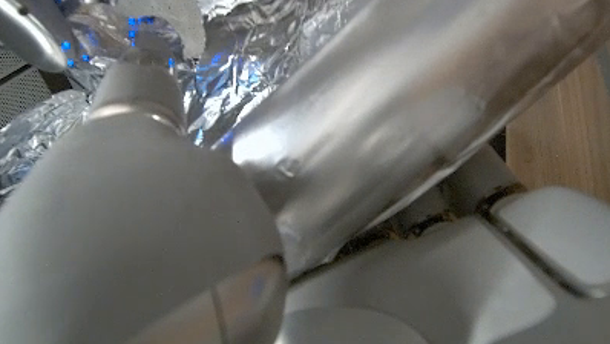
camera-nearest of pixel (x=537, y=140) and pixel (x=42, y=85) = pixel (x=537, y=140)
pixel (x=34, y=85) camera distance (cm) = 128.5
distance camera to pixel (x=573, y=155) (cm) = 37.4
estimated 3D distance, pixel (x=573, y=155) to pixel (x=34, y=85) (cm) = 159.6
